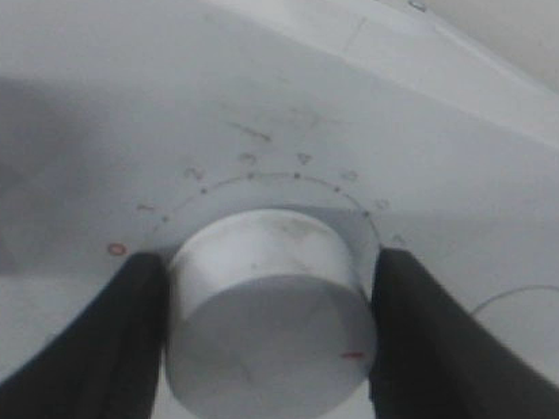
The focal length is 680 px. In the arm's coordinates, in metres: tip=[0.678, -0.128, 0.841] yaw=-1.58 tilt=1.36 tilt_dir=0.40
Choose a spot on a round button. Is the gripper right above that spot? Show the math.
Round button: pixel (535, 319)
Going straight down, the gripper lands at: (263, 304)
Offset right in the picture ≈ 0.009 m
Offset up in the picture ≈ 0.008 m, ignoring height (the point only appears below the landing spot because of the viewpoint)
Picture right, in the arm's axes = (cos(yaw), sin(yaw)) = (cos(-1.58), sin(-1.58)) = (-0.009, -1.000)
Picture up, in the arm's axes = (-sin(yaw), cos(yaw)) = (1.000, -0.009)
Move = offset right × picture right + offset up × picture up = 0.009 × (-0.009, -1.000) + 0.008 × (1.000, -0.009) = (0.008, -0.009) m
Goal = tip + move = (0.678, -0.128) + (0.008, -0.009) = (0.686, -0.137) m
Distance to move = √(0.008² + (-0.009)²) = 0.012 m
Lined up (within 0.02 m)? 0.012 < 0.02, so yes
